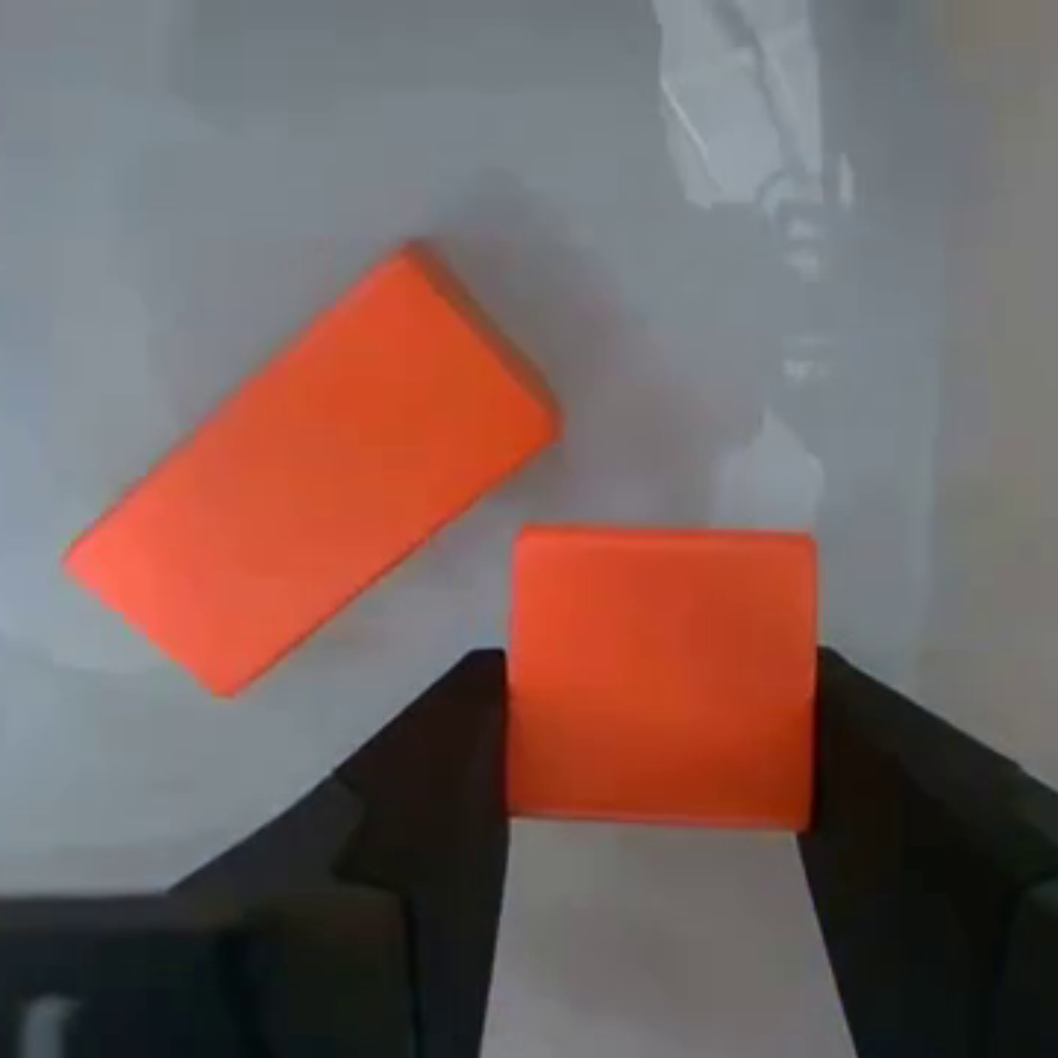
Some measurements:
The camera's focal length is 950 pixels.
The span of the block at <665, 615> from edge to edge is 1.1 inches.
